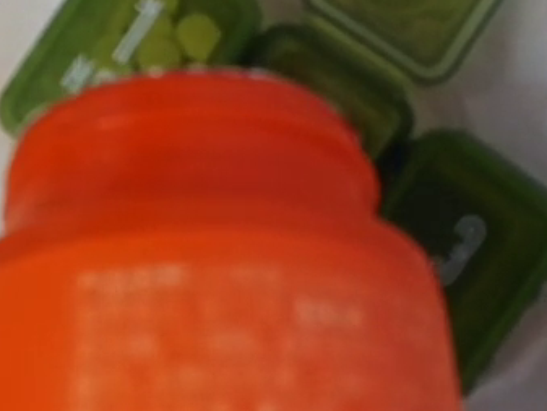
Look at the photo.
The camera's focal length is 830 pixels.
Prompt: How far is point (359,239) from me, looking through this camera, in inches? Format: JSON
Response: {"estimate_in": 2.7}

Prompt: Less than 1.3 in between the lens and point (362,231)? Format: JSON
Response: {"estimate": false}

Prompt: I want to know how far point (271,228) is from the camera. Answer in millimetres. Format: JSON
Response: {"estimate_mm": 64}

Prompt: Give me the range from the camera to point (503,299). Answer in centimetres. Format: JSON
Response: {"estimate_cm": 12.5}

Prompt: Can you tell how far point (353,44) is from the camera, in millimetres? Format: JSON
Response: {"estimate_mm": 131}

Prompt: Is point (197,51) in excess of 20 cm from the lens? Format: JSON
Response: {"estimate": false}

